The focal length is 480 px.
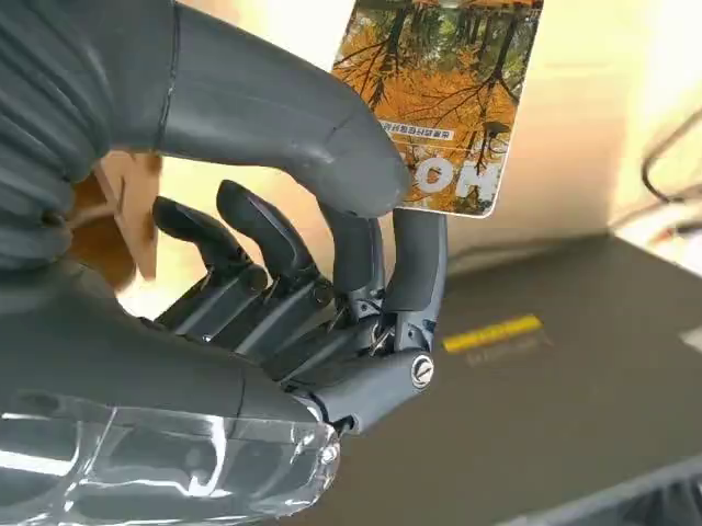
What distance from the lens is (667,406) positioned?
0.25 meters

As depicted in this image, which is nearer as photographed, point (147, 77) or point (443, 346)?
point (147, 77)

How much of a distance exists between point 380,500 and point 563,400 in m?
0.12

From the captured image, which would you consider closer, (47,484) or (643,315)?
(47,484)

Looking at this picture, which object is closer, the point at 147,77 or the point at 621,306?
the point at 147,77

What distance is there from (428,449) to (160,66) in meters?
0.24

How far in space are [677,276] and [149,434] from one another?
41.4 cm

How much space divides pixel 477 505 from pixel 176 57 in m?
0.23

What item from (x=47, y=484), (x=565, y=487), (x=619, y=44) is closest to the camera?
(x=47, y=484)

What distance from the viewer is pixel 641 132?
15.12 inches

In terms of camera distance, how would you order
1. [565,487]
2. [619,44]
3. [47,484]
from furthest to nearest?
[619,44]
[565,487]
[47,484]

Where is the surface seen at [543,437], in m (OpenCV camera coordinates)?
(0.108, 0.099, 0.256)

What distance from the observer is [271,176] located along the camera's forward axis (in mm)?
348

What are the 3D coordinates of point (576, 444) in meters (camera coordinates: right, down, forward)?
(0.123, 0.099, 0.247)

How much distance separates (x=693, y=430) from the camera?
0.23 metres

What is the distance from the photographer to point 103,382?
3.18 inches

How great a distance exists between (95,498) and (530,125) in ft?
1.19

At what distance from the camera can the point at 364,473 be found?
10.31 inches

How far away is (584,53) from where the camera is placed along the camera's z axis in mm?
322

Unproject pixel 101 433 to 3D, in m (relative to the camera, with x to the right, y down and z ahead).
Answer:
(-0.040, 0.028, 0.080)

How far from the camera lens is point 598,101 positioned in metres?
0.35

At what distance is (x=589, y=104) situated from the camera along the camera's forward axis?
35.4 centimetres
